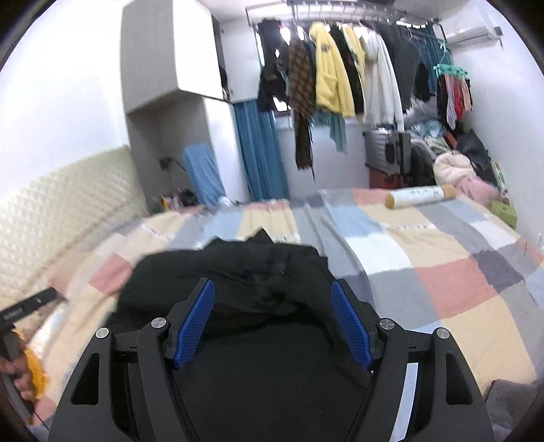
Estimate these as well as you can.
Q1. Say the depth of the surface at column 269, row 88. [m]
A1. Approx. 1.469 m

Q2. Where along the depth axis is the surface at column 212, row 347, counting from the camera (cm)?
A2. Approx. 31.1 cm

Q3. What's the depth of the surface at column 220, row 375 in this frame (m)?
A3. Approx. 0.257 m

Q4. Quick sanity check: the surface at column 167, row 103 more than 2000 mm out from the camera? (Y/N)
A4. N

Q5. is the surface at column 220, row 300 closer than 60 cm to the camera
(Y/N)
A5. Y

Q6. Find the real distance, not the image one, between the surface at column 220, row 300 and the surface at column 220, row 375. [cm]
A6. Approx. 12.8 cm

